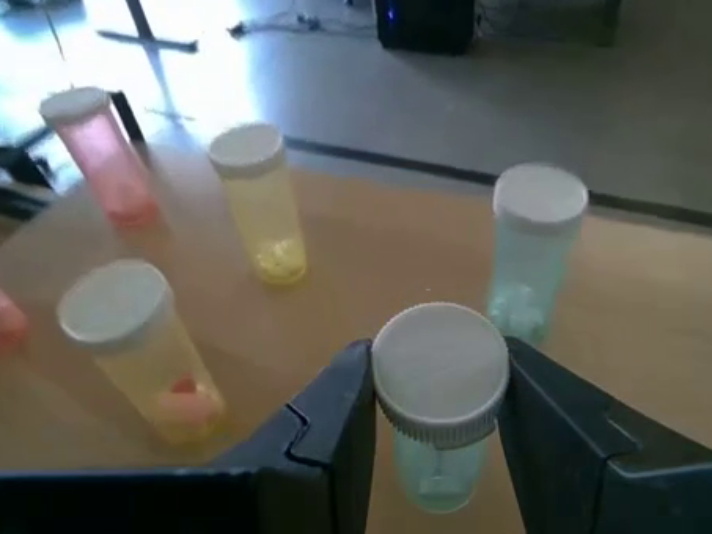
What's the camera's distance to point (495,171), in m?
1.84m

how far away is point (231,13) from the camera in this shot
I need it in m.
3.11m

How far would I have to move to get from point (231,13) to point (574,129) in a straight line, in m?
2.19m

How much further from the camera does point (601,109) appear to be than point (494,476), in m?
1.94m

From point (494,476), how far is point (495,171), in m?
1.80m

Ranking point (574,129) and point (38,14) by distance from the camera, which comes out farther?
Point (38,14)

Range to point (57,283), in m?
0.23m

